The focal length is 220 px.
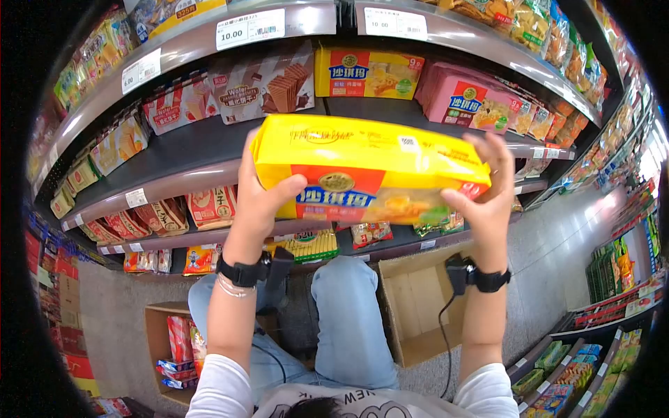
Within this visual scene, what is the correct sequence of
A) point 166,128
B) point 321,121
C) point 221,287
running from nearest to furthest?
point 321,121 < point 221,287 < point 166,128

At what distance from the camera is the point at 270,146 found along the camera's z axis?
0.172 m

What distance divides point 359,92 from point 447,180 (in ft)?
1.188

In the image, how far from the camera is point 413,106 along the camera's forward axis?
0.479 metres

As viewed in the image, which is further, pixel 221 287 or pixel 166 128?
pixel 166 128

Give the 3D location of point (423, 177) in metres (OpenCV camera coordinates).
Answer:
(0.068, -0.029, 0.191)

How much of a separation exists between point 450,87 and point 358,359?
62.3cm

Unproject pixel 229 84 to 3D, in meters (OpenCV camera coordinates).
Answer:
(-0.228, -0.235, 0.311)

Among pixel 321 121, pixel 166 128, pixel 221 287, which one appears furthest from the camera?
pixel 166 128

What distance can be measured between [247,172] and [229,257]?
10.6 cm

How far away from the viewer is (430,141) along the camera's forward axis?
0.196m

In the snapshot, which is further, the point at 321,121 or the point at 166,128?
the point at 166,128

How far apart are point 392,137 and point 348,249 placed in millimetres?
745

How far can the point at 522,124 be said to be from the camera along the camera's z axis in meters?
0.456

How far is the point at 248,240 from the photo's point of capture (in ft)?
0.718

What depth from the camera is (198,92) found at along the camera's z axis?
1.130 ft

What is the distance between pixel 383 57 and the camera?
0.375 metres

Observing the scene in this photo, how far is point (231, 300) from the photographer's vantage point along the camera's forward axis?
23.6cm

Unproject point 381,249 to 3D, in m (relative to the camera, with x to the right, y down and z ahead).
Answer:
(0.141, 0.176, 0.927)

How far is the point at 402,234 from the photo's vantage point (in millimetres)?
953

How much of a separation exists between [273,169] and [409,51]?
407mm

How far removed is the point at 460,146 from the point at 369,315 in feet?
1.312
